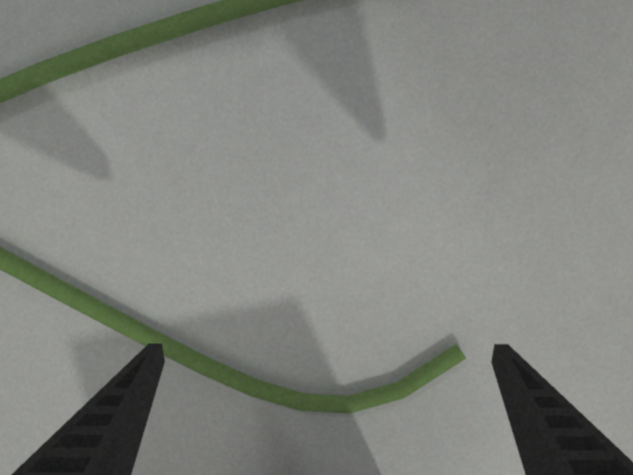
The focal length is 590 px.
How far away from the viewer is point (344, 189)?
183 mm

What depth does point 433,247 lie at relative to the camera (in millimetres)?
191

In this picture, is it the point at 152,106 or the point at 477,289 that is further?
the point at 477,289

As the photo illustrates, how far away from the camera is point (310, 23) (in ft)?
0.56

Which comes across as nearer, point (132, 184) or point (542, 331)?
point (132, 184)

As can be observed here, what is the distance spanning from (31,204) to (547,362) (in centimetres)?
17.7

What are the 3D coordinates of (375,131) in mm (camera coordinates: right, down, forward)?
(18, -33, 179)

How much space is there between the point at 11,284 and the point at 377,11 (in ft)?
0.45

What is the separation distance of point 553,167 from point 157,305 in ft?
0.44

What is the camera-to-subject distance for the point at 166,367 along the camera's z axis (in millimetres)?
190

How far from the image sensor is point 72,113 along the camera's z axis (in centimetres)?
16.8

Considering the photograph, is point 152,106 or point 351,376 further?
point 351,376

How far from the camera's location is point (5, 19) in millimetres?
160

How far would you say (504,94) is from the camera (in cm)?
18.1

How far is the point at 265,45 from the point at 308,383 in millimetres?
109

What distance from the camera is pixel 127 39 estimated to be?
0.522 ft

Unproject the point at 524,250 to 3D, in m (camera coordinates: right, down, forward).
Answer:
(0.069, 0.004, 0.195)

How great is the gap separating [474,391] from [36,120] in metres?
0.17

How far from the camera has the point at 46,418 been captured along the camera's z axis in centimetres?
19.0

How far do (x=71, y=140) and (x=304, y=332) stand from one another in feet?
0.30

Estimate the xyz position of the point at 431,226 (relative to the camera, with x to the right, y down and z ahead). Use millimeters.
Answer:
(37, -4, 189)
